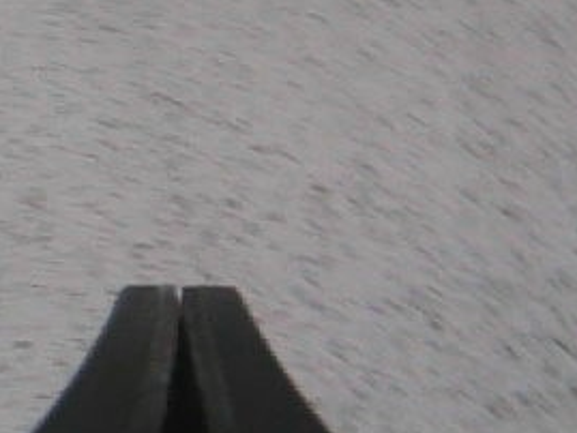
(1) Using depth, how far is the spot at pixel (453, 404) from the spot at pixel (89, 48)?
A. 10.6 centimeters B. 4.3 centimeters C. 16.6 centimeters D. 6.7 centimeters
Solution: C
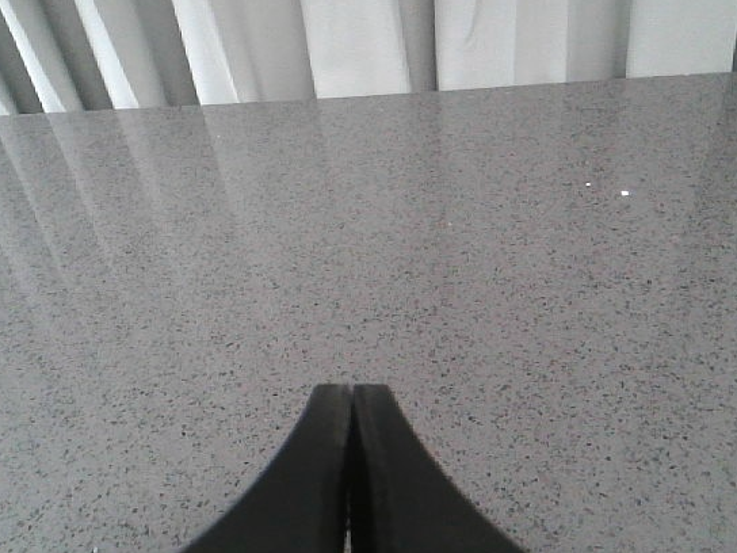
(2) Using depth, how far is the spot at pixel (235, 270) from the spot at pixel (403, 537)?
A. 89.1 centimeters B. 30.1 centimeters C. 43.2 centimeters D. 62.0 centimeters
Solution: C
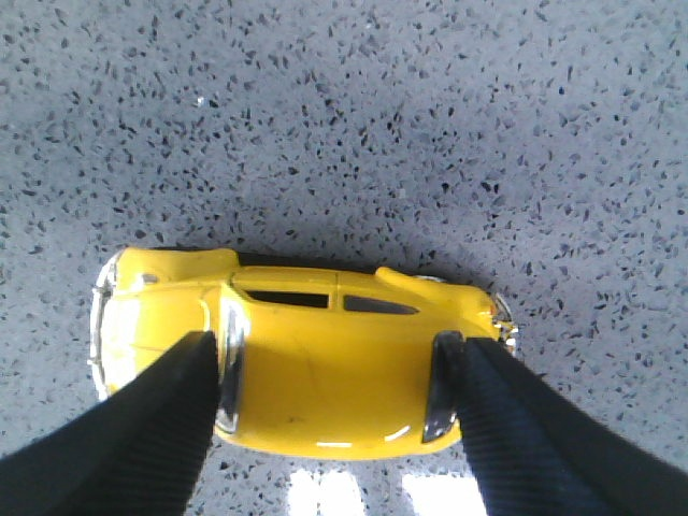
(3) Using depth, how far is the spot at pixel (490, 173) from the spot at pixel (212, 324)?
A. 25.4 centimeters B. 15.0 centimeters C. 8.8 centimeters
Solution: C
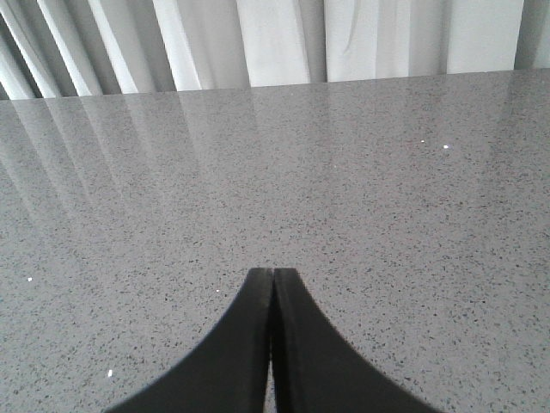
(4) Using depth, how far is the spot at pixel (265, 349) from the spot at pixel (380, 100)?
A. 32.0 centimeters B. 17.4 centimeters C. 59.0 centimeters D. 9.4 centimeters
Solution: C
